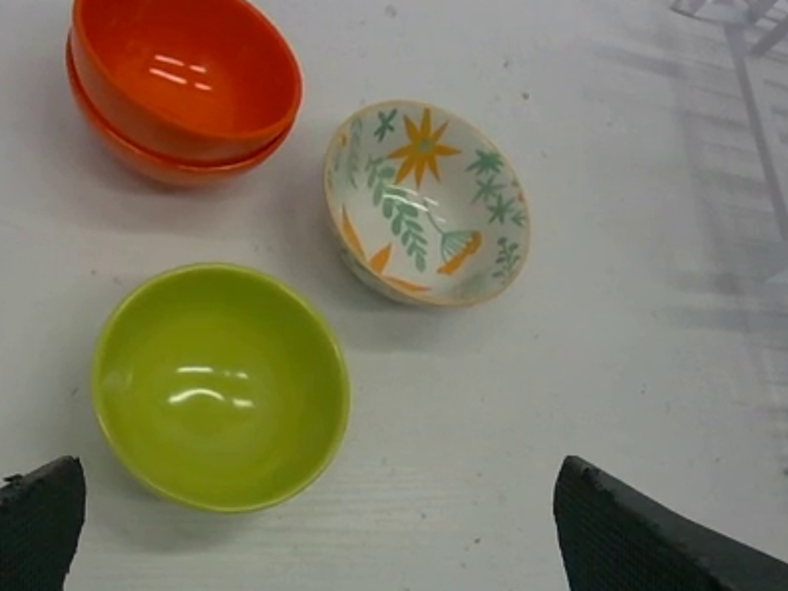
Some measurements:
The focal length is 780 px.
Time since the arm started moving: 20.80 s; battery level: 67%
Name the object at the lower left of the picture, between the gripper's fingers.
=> It is a shiny, empty green bowl.
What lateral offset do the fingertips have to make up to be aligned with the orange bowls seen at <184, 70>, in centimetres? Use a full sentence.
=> To line the gripper up with the orange bowls seen at <184, 70>, it needs to move 8 cm left.
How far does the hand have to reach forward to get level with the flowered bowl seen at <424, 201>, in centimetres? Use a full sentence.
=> Ignoring sideways offset, the flowered bowl seen at <424, 201> is ahead of the fingertips along the approach axis by 30 cm.
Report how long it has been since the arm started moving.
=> It has been 20.80 s since the arm started moving.
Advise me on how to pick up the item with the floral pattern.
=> Grip it gently by the rim and keep it steady, since it looks smooth and could chip or break if dropped.
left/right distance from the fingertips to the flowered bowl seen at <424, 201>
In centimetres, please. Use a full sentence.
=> The lateral shift required before the jaws line up with the flowered bowl seen at <424, 201> is 5 cm right.
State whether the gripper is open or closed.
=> The gripper is open, with its two dark fingers spread wide apart.
